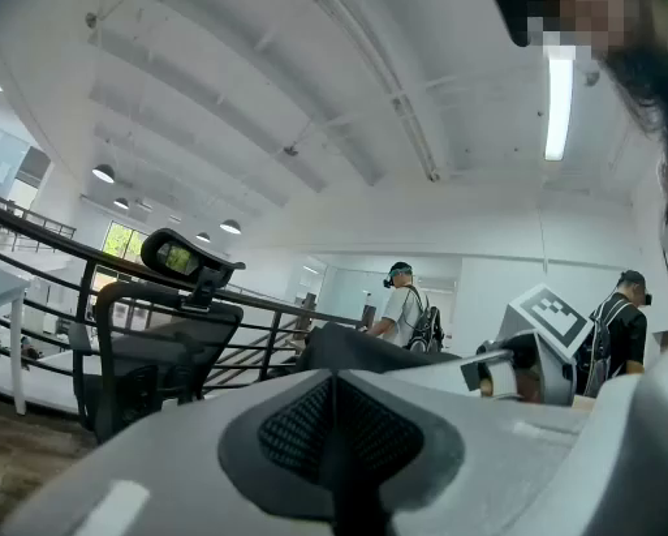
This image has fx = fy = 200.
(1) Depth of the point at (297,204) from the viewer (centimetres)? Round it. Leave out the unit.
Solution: 484
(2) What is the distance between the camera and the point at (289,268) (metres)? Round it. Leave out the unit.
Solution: 4.64
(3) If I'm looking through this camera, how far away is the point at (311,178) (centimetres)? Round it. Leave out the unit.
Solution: 400
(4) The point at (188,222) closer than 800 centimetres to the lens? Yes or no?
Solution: Yes
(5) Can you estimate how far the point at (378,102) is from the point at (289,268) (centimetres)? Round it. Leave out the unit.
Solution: 372
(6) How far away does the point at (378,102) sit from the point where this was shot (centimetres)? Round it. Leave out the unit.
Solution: 196
